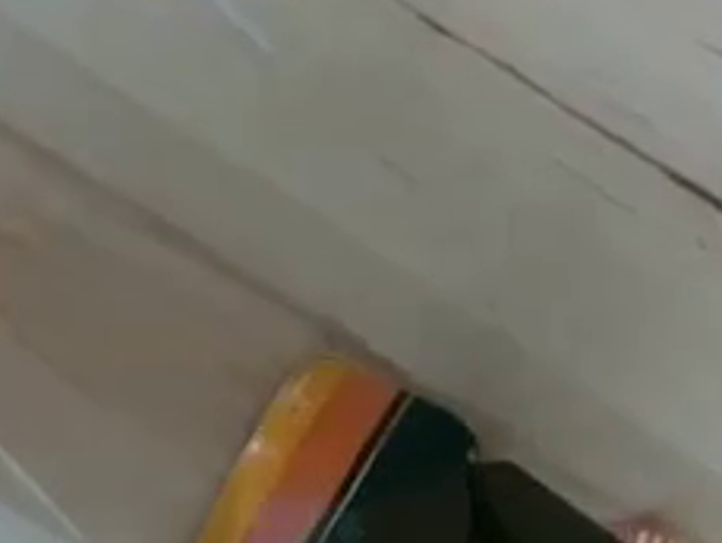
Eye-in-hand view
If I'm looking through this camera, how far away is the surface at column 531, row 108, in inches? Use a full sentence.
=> The surface at column 531, row 108 lies at roughly 3.6 in from the camera.
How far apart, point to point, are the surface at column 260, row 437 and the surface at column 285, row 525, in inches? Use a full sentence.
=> The distance separating the surface at column 260, row 437 and the surface at column 285, row 525 is roughly 0.4 in.
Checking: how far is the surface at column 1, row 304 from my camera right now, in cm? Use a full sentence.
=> From the viewpoint of this photo, the surface at column 1, row 304 is 9.1 cm away.
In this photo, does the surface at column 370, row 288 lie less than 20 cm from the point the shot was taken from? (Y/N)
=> Y
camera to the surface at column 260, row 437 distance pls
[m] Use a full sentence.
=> The range from the camera to the surface at column 260, row 437 is 0.097 m.
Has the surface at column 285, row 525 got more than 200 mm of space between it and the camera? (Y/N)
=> N
